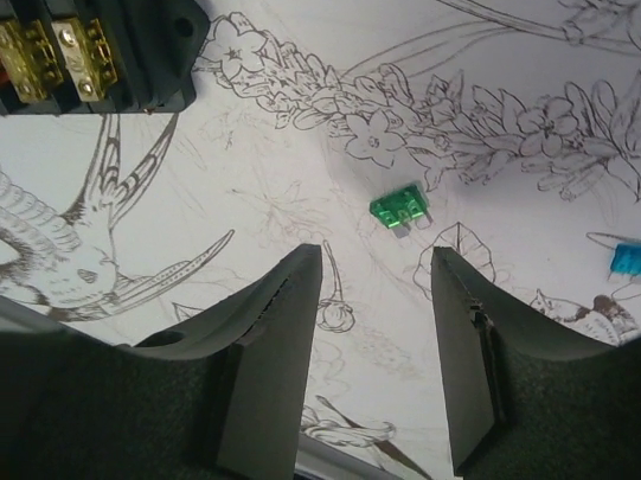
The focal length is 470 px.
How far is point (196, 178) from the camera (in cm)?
17.0
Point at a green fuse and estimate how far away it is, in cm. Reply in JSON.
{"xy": [401, 206], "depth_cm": 16.9}
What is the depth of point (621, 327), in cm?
20.4
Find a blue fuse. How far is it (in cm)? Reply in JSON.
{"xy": [638, 261], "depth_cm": 17.7}
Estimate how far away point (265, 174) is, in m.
0.17
